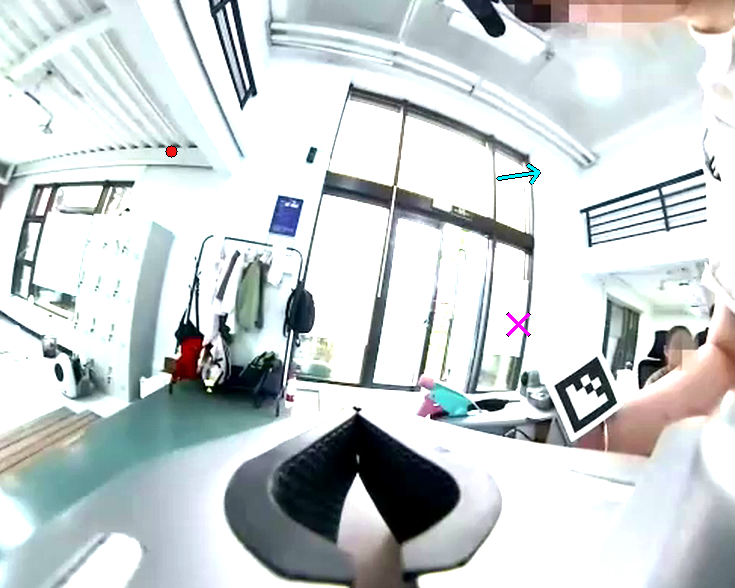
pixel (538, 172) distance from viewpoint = 3.3 m
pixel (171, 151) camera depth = 1.9 m
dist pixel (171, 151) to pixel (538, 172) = 5.5 m
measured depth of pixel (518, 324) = 3.2 m
